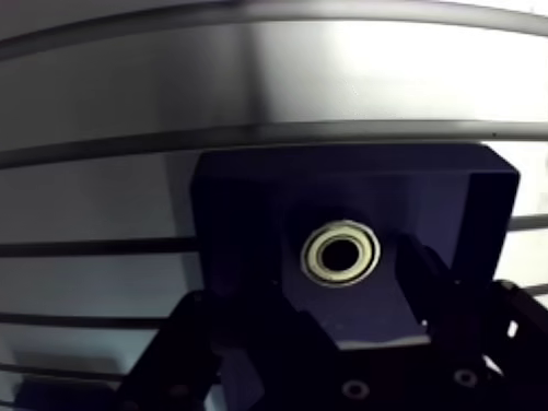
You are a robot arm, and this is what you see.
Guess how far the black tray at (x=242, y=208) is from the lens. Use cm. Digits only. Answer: 17.7
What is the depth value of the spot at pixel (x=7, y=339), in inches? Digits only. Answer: 8.7
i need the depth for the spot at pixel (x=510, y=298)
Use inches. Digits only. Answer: 4.7
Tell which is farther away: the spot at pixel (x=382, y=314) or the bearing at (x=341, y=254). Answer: spot at pixel (x=382, y=314)
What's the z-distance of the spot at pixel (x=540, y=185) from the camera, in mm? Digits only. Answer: 180
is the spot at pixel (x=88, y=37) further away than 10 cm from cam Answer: yes
